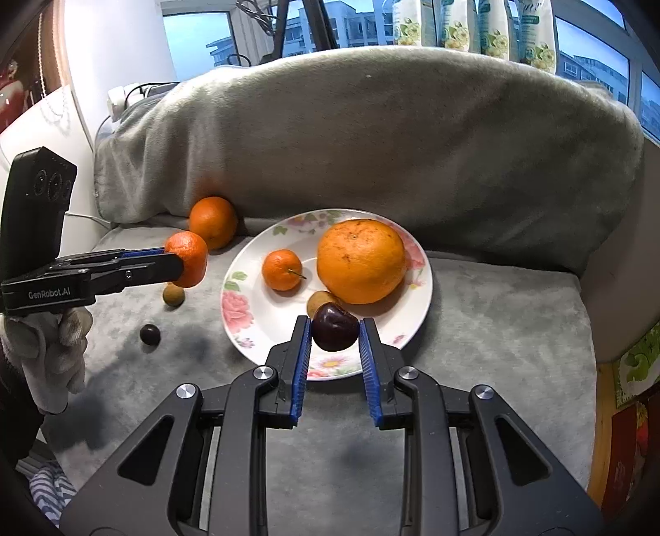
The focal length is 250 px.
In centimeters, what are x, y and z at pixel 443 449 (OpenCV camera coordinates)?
(2.7, 4.7, 4.5)

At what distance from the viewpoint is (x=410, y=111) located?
16.2cm

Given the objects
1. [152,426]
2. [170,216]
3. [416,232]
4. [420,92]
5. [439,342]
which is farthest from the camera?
[170,216]

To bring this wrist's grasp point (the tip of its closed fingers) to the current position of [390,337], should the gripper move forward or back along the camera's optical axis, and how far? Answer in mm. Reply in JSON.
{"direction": "forward", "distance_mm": 38}

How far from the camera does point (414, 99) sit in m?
0.15

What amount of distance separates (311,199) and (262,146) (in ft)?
0.25

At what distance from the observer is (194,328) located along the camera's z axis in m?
0.22

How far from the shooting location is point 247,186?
26.4cm

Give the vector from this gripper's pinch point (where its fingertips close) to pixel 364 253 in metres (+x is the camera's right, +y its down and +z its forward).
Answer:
(0.021, -0.041, 0.047)

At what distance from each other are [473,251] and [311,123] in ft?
0.64

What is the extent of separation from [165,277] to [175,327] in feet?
0.38

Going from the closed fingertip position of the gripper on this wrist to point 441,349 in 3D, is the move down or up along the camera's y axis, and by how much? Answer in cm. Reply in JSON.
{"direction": "down", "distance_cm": 3.2}

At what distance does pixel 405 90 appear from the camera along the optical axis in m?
0.15

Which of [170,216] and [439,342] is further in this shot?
[170,216]

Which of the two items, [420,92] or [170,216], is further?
[170,216]

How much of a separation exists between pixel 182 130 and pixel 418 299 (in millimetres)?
308

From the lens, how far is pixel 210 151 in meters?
0.23

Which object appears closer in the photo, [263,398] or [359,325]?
[263,398]

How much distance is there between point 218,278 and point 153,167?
0.19 meters

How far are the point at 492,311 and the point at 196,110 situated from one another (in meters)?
0.35

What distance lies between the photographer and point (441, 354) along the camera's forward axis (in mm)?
171

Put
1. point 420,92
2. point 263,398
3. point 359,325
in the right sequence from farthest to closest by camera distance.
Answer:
point 420,92
point 359,325
point 263,398

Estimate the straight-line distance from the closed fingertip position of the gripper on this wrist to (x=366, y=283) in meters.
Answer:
0.06

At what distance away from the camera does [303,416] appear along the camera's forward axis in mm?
154

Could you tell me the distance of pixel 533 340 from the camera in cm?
15.5

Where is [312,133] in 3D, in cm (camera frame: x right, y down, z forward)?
(-1.7, -11.0, 20.0)

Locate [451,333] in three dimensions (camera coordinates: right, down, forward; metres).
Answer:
(0.095, 0.058, 0.181)
